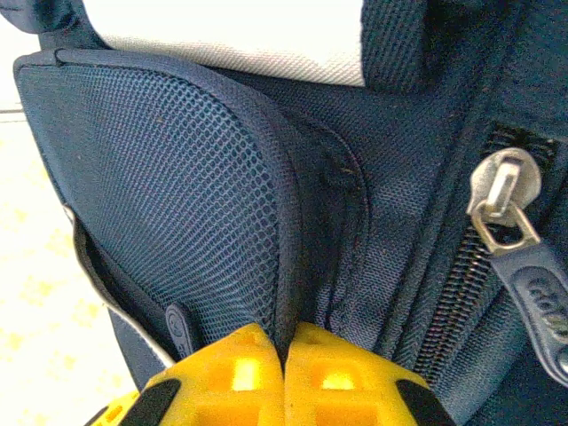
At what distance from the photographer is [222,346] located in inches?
2.99

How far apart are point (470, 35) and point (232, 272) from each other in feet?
0.265

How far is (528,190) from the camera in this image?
0.075 meters

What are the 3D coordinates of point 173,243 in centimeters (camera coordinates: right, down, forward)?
(-3.8, 1.1, 11.5)

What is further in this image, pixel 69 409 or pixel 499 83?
pixel 69 409

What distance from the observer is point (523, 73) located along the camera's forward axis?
2.86 inches

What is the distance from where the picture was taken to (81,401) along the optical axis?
613mm

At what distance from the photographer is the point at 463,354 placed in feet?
0.318

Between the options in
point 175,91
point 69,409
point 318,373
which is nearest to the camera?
point 318,373

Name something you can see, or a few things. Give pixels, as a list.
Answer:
- mesh pocket (168,204)

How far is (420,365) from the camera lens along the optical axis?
10.3cm

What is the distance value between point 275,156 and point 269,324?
42 millimetres

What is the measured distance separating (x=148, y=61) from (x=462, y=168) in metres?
0.088

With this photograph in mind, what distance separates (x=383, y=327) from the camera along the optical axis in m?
0.104

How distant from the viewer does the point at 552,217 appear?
7.7 centimetres

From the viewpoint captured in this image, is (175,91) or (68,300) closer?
(175,91)

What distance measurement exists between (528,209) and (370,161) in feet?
0.126

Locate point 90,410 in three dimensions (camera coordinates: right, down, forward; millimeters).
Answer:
(-355, 360, 617)
